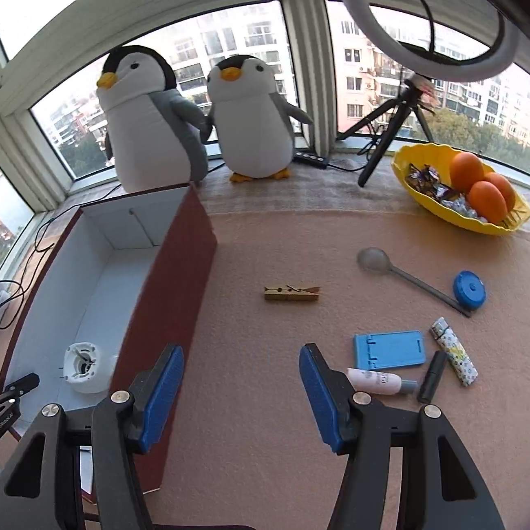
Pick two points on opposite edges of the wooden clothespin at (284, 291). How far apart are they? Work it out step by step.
True size ~ 5.9 cm
Endpoints: (263, 291), (319, 293)
Size in pixels = sqrt((319 - 263)**2 + (293 - 291)**2) = 56 px
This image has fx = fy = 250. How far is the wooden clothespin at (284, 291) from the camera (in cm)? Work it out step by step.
Depth = focal length * true size / size in pixels = 250 * 5.9 / 56 = 26.3 cm
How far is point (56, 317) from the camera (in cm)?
26.6
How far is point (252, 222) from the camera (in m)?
0.342
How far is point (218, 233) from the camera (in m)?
0.345
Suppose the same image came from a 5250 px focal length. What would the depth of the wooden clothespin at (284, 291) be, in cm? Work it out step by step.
Depth = focal length * true size / size in pixels = 5250 * 5.9 / 56 = 553.1 cm
